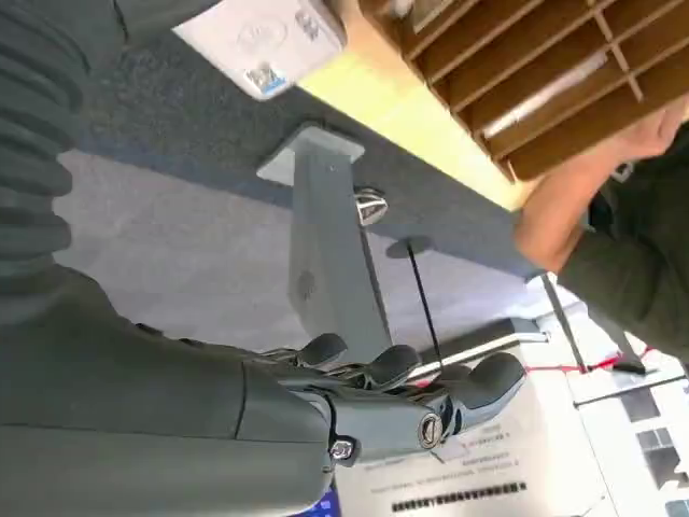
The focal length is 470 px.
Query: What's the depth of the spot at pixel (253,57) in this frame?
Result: 13in
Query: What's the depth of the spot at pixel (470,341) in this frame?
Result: 210in
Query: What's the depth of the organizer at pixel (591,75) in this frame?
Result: 11in
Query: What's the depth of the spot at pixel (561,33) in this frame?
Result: 10in
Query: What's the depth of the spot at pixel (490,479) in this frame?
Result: 189in
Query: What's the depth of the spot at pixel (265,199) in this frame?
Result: 78in
